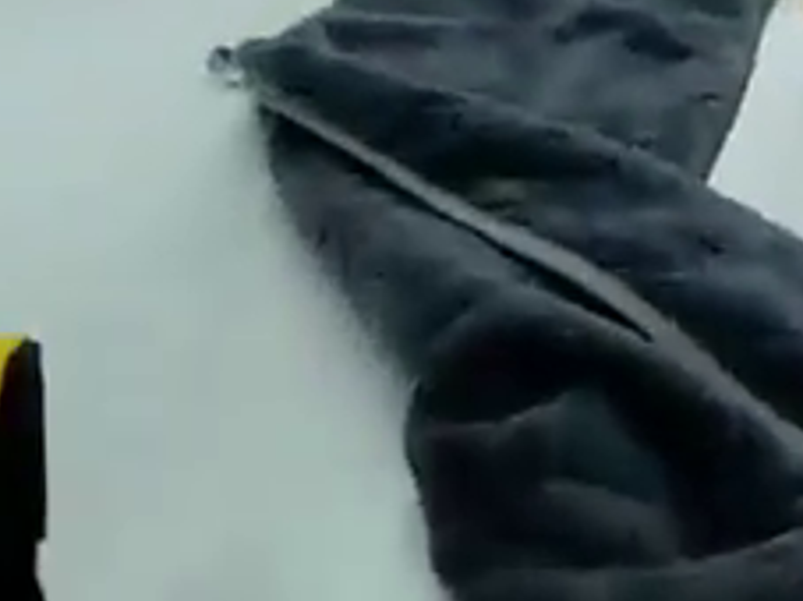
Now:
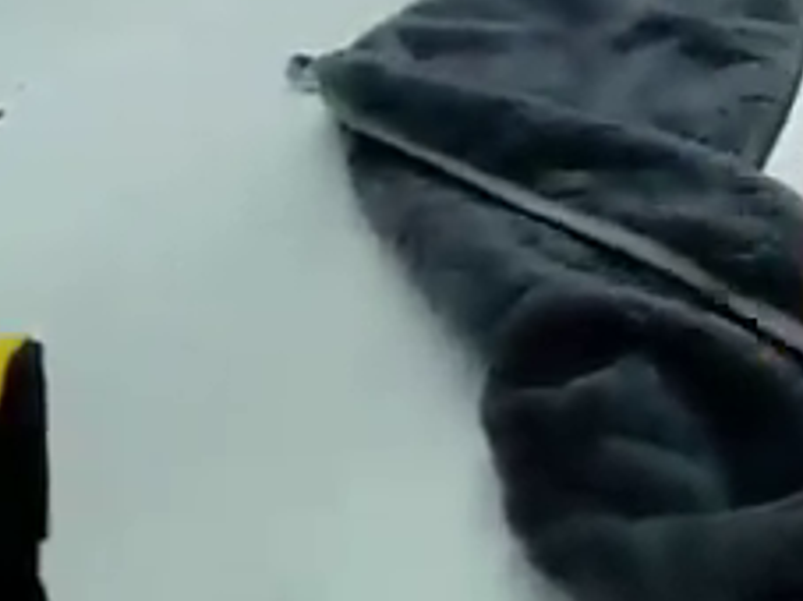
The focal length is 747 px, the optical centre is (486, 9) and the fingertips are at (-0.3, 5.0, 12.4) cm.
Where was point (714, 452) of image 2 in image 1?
[668, 497]
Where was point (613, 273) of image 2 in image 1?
[557, 293]
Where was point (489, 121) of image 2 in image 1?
[422, 117]
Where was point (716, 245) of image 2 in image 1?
[662, 265]
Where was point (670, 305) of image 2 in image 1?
[619, 330]
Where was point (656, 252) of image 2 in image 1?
[597, 274]
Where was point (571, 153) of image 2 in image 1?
[508, 159]
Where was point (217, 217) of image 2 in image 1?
[136, 218]
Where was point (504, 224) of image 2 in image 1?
[437, 232]
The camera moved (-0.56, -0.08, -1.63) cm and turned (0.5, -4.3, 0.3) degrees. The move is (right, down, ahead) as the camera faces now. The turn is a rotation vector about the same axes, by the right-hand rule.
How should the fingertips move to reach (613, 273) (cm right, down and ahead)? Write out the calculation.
Match in image 1: (557, 293)
Lens distortion: too large to triangulate
Estimated depth ≈ 22.6 cm
Right of the camera ≈ 4.1 cm
Down from the camera ≈ 8.5 cm
Offset = (right, down, depth) - fingertips = (4.1, 8.5, 22.6) - (-0.3, 5.0, 12.4) = (4.4, 3.5, 10.2) cm
Between the fingers? no
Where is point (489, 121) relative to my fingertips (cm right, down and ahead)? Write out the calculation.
Match in image 1: (422, 117)
Lens distortion: too large to triangulate
Estimated depth ≈ 29.9 cm
Right of the camera = (x - centre x) * depth / focal length = (489 - 486) * 29.9 / 747 = 0.1 cm
Down from the camera = (y - centre y) * depth / focal length = (121 - 9) * 29.9 / 747 = 4.5 cm
Offset = (right, down, depth) - fingertips = (0.1, 4.5, 29.9) - (-0.3, 5.0, 12.4) = (0.4, -0.5, 17.5) cm
Between the fingers? no
